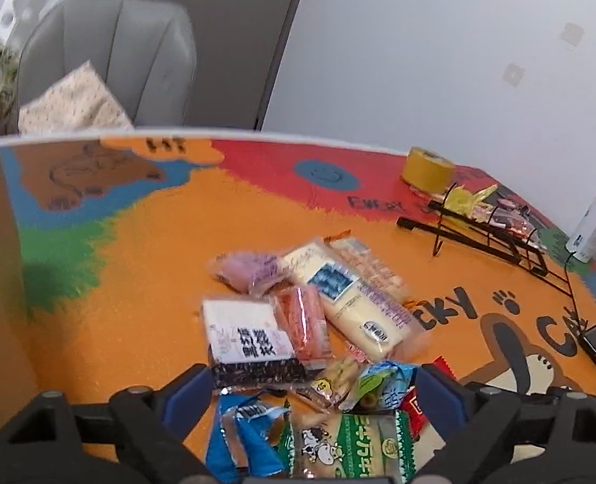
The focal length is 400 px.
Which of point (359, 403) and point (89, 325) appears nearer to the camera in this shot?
point (359, 403)

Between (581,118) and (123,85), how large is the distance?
1.120 m

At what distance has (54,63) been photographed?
2.599 feet

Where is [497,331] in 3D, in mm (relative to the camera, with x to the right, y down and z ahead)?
(201, 88, 360)

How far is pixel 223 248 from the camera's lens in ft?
1.149

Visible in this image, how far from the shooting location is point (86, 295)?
0.259 m

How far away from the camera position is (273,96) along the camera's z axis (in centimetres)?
201.7

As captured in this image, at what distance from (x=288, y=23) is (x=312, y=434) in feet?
6.777

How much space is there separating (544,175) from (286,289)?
0.800m

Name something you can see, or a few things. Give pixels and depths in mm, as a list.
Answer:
- orange cat-print mat (117, 304): 262 mm
- blue packet (242, 440): 178 mm
- yellow tape roll (426, 168): 595 mm
- green-and-white cow packet (352, 445): 196 mm
- cardboard box (0, 266): 155 mm
- black-and-white packet (248, 344): 230 mm

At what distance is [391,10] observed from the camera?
122.5cm

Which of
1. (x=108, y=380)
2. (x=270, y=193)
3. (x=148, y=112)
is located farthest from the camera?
(x=148, y=112)

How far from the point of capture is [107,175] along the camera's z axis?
40.1 cm

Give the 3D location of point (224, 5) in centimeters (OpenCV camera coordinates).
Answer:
(-36.2, -115.0, 166.2)

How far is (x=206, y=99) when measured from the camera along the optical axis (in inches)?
76.47

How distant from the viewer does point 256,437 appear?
0.588 feet

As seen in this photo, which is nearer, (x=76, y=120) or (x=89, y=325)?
(x=89, y=325)

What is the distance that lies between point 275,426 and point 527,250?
51.5 centimetres
